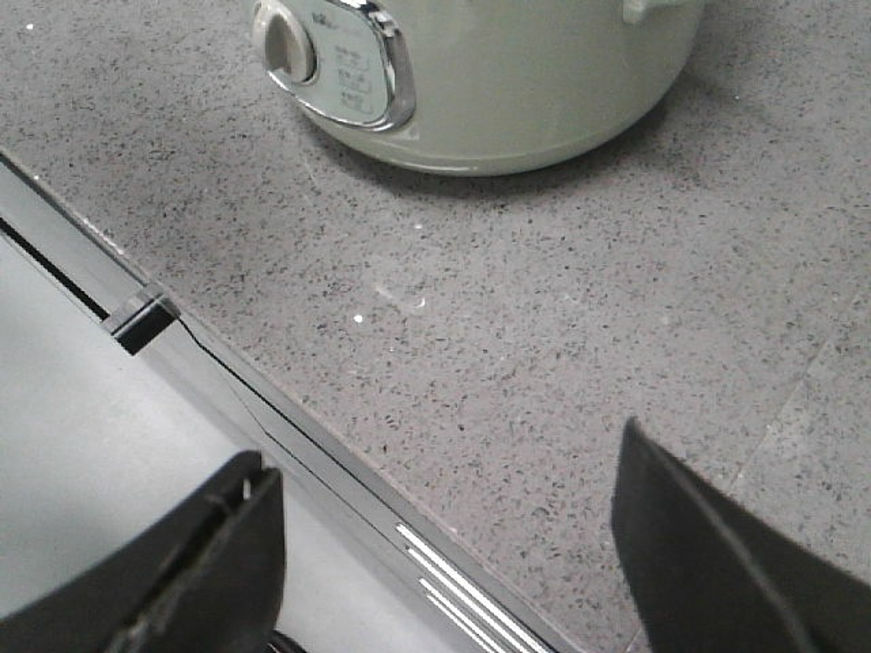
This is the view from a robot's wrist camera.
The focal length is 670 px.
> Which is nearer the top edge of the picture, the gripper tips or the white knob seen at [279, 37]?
The white knob seen at [279, 37].
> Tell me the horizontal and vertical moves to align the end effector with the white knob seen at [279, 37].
7.2 cm to the left, 7.9 cm up.
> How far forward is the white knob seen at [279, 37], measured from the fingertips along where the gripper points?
22.3 cm.
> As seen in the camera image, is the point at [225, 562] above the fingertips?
No.
